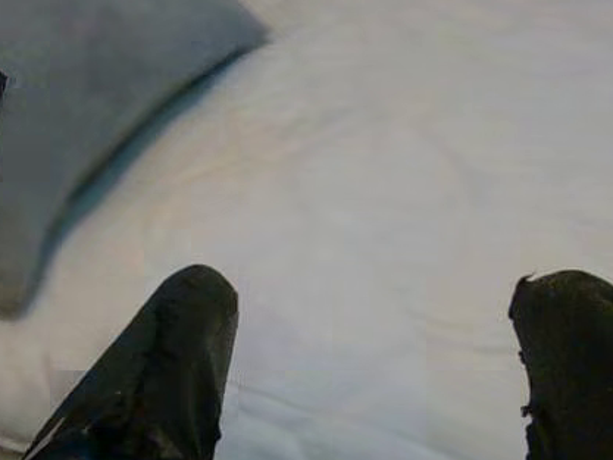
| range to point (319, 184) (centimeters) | 41.9 |
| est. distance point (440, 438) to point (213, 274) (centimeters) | 20.7 |
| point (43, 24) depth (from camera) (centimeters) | 47.5 |
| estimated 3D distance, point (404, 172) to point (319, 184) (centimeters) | 6.0 |
